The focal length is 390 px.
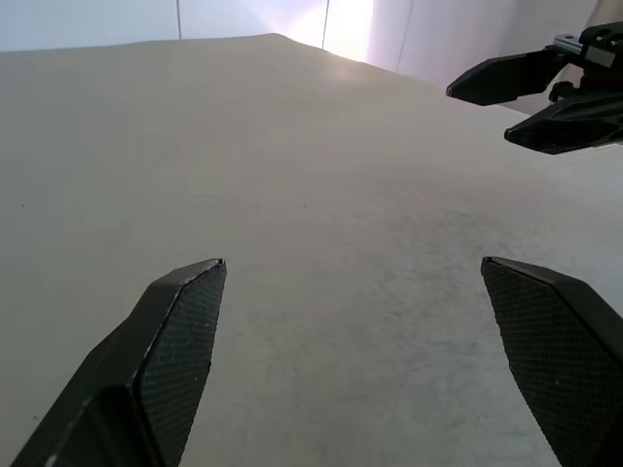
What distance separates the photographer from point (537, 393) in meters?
0.079

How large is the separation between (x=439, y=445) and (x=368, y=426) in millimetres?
30

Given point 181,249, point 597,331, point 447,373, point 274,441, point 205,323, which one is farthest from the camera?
point 181,249

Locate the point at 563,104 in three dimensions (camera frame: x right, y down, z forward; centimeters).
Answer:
(14.0, -7.5, 21.4)

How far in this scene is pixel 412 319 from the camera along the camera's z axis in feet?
0.691

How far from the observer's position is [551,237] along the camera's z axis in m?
0.295

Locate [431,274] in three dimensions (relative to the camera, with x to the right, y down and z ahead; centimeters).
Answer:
(7.4, 2.5, 24.4)

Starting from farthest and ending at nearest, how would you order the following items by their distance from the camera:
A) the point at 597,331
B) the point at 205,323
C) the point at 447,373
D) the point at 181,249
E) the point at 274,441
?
the point at 181,249, the point at 447,373, the point at 274,441, the point at 205,323, the point at 597,331

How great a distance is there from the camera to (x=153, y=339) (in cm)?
6.4

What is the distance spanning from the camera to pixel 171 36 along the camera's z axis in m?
0.714

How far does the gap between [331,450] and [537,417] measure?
0.093 meters

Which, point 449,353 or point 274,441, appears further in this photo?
point 449,353

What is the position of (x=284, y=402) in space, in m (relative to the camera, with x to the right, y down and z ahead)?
(-0.013, 0.071, 0.162)

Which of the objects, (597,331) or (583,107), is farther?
(583,107)

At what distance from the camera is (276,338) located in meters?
0.189

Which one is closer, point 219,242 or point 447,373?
point 447,373

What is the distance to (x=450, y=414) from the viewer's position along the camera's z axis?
0.549ft

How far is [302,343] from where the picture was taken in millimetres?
189

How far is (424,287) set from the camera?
9.16 inches

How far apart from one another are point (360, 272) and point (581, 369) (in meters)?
0.172

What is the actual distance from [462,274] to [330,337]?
10.6 centimetres

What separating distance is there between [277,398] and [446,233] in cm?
18.1

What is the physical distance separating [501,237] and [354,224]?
113 mm
